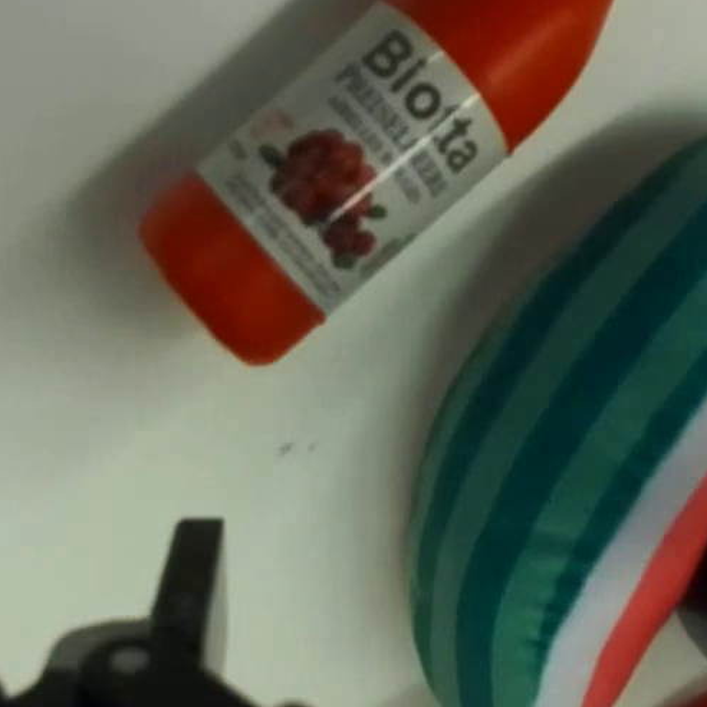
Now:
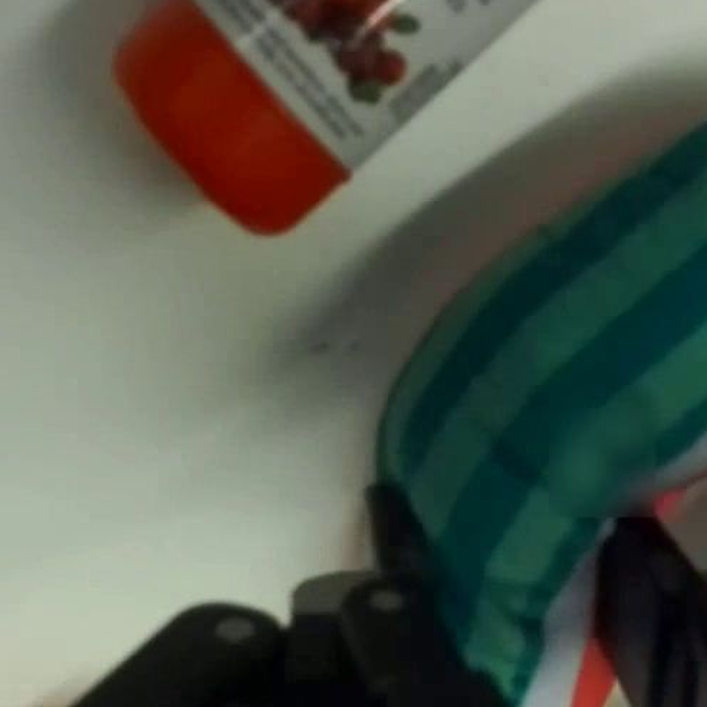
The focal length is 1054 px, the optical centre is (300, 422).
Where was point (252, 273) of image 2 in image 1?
[233, 388]
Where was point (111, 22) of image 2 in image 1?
[127, 191]
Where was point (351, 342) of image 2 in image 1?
[313, 444]
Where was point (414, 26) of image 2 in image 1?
[382, 213]
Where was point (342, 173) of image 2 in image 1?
[320, 316]
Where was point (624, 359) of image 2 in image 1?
[541, 461]
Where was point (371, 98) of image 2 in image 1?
[348, 265]
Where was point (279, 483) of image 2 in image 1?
[250, 563]
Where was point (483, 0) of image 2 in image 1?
[433, 194]
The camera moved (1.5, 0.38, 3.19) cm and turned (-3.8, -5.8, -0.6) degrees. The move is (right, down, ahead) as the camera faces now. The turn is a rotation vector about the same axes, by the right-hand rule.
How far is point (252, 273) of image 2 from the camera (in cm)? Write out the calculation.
In image 1: (233, 388)
Lens distortion: small
Without the rotation = (233, 388) rotated by (3.8, 5.8, 0.6) degrees = (341, 318)
Shift in x = 341 − 252 = 89 px
Pixels from centre = 341 − 300 = 41 px
Depth = (focal length × move right − pixels from centre × move ahead) / shift = (1054 × 1.5 − 41 × 3.19) / 89 = (1581 − 130.79) / 89 = 1450.21 / 89 = 16.3 cm
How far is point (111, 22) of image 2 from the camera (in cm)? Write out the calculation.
In image 1: (127, 191)
Lens distortion: small
Without the rotation = (127, 191) rotated by (3.8, 5.8, 0.6) degrees = (236, 118)
Shift in x = 236 − 111 = 125 px
Pixels from centre = 236 − 300 = -64 px
Depth = (focal length × move right − pixels from centre × move ahead) / shift = (1054 × 1.5 − (-64) × 3.19) / 125 = (1581 − (-204.16)) / 125 = 1785.16 / 125 = 14.3 cm
